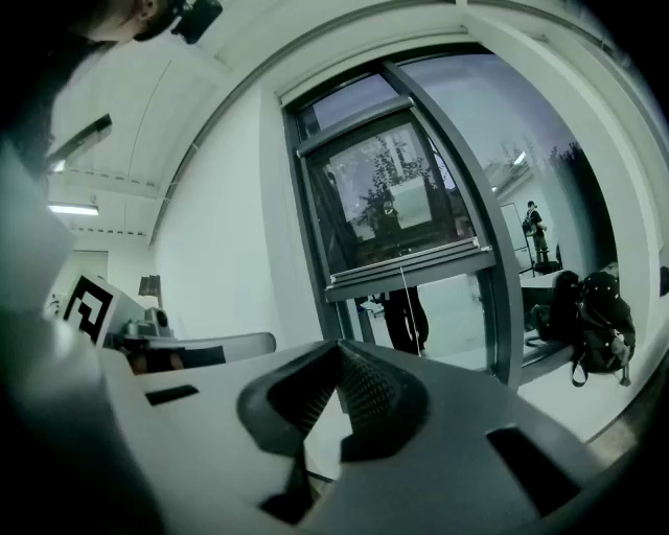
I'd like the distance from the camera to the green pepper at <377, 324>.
I don't see the green pepper anywhere in the frame.

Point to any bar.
<401, 261>

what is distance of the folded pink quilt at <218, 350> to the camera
No folded pink quilt in view, so I can't say.

